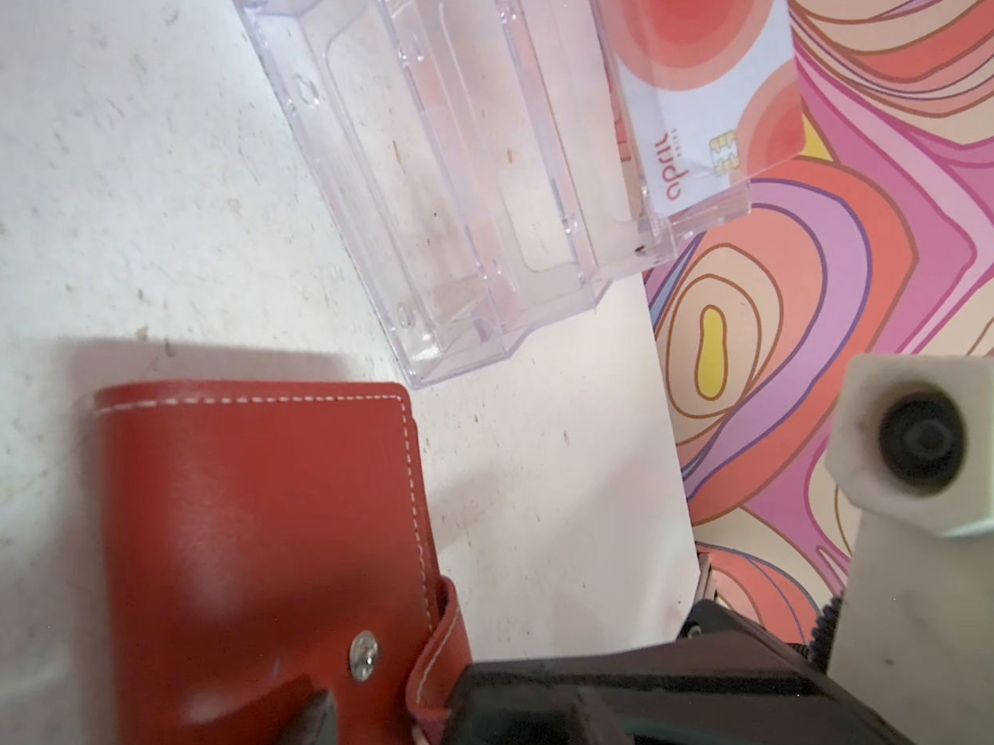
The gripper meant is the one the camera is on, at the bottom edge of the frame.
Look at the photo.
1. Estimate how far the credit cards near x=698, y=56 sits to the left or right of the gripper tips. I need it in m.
0.076 m right.
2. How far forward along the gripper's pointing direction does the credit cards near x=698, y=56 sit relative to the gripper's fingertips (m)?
0.124 m.
